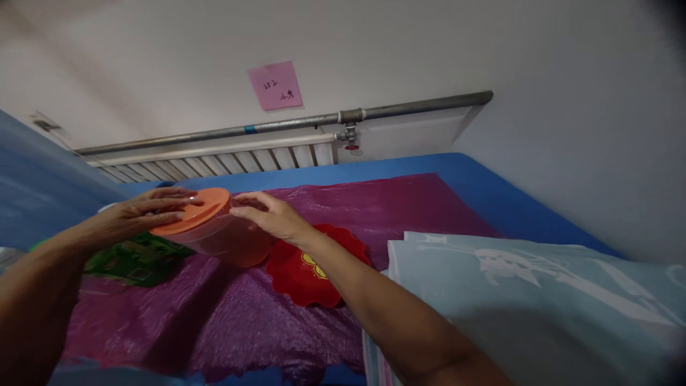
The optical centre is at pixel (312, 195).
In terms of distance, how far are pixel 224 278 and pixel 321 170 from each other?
544mm

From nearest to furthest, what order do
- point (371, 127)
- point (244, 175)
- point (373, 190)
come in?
point (373, 190) < point (371, 127) < point (244, 175)

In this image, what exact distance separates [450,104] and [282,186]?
0.60m

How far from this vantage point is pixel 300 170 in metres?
0.72

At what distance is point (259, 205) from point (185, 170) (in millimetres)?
809

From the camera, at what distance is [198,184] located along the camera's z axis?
0.81m

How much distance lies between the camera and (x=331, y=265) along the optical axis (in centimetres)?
21.4

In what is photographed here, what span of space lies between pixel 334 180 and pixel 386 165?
0.722ft

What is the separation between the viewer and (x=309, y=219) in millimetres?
450

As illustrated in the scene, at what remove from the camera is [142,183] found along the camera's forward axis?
999mm

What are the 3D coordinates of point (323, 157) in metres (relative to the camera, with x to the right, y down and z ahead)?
(0.046, -0.205, 0.695)

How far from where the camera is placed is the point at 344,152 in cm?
73.7

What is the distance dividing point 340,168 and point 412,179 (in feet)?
0.88

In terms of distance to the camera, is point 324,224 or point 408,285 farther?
point 324,224

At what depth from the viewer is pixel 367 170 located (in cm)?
62.4

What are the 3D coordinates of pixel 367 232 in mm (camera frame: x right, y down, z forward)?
(125, 115, 384)

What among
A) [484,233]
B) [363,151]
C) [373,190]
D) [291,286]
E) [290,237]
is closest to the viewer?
[290,237]

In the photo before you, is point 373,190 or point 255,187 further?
point 255,187

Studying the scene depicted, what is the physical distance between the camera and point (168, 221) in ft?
0.80

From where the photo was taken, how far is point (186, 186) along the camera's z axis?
822 millimetres

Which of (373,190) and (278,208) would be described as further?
(373,190)

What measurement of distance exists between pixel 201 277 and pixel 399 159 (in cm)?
79.4

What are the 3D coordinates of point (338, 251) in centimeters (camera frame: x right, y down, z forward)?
(3.4, 9.7, 21.7)
